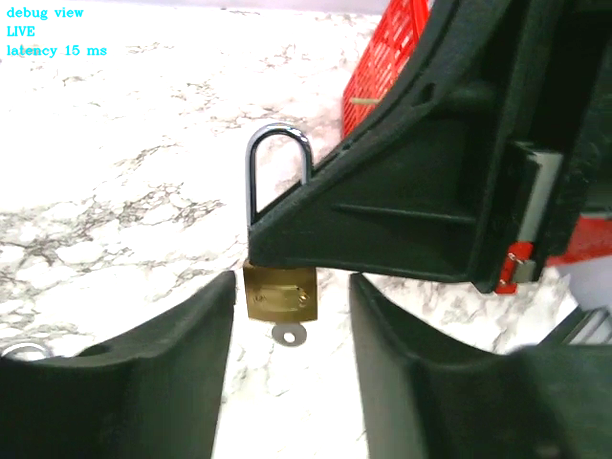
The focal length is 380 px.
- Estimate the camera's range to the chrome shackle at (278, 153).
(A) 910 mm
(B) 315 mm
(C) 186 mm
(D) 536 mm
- D
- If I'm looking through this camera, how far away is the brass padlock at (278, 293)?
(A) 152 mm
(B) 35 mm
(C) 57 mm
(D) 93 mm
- A
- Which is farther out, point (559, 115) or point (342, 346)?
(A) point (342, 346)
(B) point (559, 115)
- A
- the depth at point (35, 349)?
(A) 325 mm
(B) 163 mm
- A
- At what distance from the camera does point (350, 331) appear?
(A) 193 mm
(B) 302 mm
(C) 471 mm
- C
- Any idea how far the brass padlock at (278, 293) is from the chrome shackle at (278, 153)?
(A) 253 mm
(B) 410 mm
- B
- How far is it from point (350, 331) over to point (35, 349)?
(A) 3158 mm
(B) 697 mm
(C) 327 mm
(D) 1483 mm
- C
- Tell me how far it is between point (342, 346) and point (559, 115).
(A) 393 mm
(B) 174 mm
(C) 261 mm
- A
